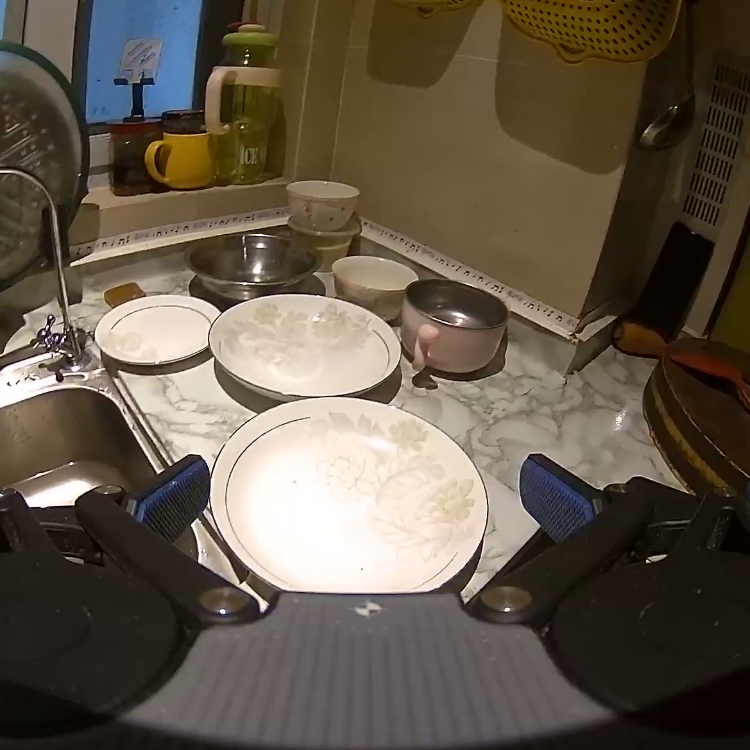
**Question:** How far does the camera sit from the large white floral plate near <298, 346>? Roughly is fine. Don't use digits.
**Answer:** Fifty-five centimetres.

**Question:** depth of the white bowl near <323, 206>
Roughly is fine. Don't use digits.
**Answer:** Sixty-eight centimetres.

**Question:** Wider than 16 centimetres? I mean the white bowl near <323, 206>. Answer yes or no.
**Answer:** No.

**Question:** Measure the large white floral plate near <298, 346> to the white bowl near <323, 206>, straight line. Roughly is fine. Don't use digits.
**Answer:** Twenty-four centimetres.

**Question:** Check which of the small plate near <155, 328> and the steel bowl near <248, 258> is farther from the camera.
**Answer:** The steel bowl.

